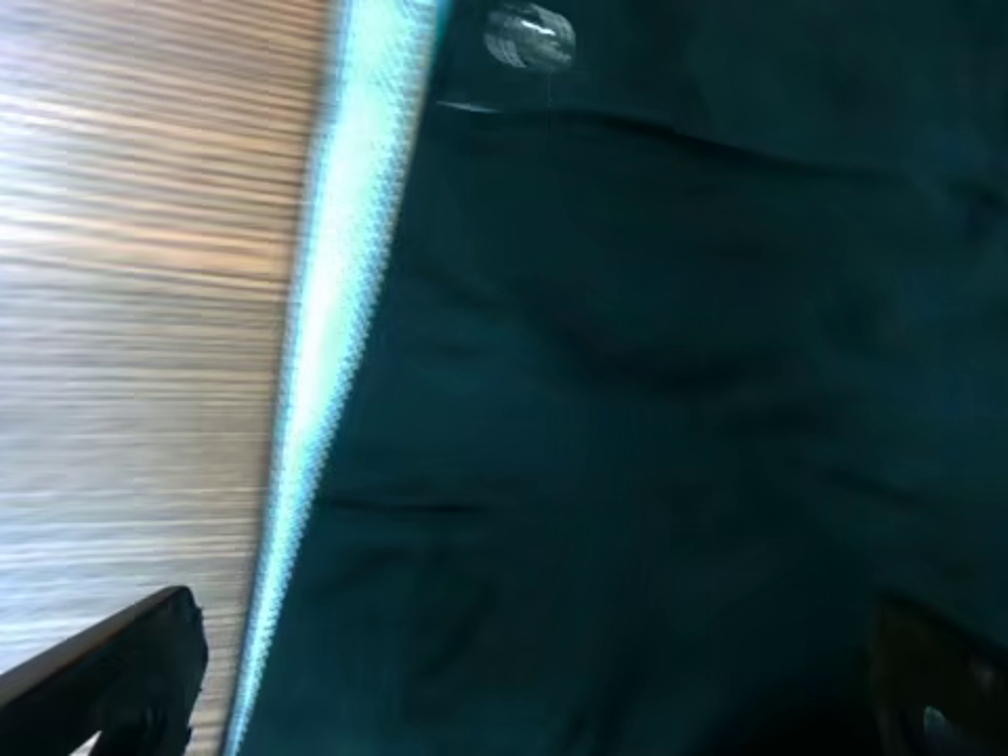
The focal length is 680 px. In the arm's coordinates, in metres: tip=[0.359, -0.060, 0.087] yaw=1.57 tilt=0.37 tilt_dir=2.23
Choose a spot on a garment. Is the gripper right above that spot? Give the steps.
Garment: at (786, 374)
Spot straight below the gripper: (427, 421)
Gap right in the image ≈ 0.116 m
Gap up in the image ≈ 0.007 m
Image right, in the arm's axes = (cos(yaw), sin(yaw)) = (cos(1.57), sin(1.57)) = (0.001, 1.000)
Image up, in the arm's axes = (-sin(yaw), cos(yaw)) = (-1.000, 0.001)
Move = gap right × image right + gap up × image up = 0.116 × (0.001, 1.000) + 0.007 × (-1.000, 0.001) = (-0.007, 0.116) m
Goal = tip + move = (0.359, -0.060) + (-0.007, 0.116) = (0.352, 0.056) m
Length of the move = √((-0.007)² + 0.116²) = 0.116 m
Lined up (within 0.02 m)? 0.116 ≥ 0.02, so no
